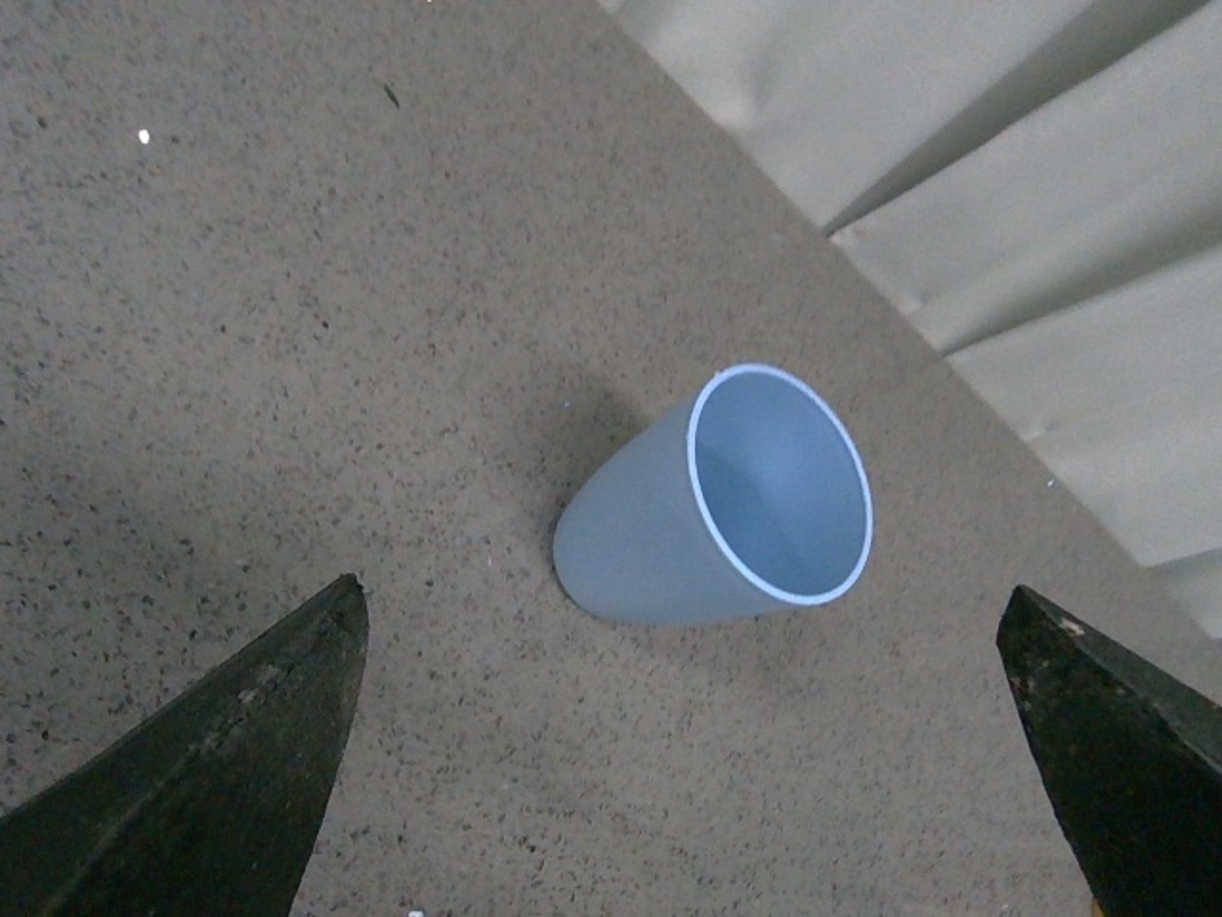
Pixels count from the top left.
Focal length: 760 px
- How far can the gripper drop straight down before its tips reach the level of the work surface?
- 7 inches
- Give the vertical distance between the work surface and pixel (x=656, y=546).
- 3 inches
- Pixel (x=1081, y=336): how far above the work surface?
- 3 inches
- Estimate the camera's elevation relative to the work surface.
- 10 inches
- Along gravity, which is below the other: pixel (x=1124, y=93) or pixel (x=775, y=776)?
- Pixel (x=775, y=776)
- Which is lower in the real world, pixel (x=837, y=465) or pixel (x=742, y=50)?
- Pixel (x=742, y=50)
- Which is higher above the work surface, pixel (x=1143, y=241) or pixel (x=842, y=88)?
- Pixel (x=1143, y=241)
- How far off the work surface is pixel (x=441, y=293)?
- 0 inches
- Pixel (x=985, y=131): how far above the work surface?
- 4 inches
